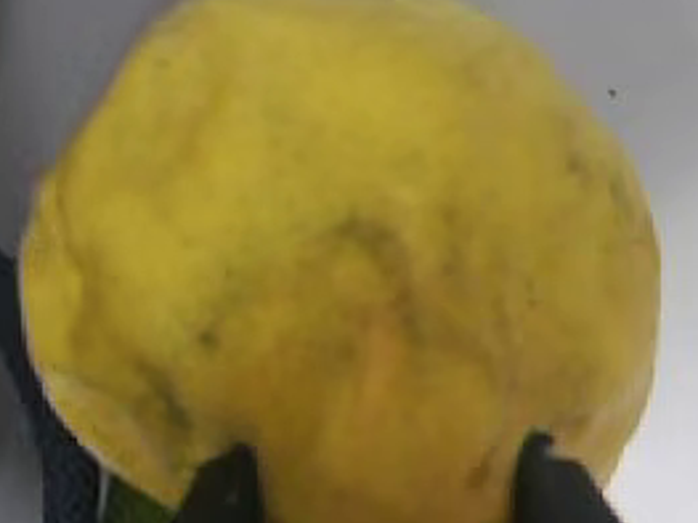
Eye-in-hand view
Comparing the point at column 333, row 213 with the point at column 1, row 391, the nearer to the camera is the point at column 333, row 213.
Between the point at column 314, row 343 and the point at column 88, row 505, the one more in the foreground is the point at column 314, row 343.
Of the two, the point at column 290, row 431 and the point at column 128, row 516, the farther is the point at column 128, row 516.
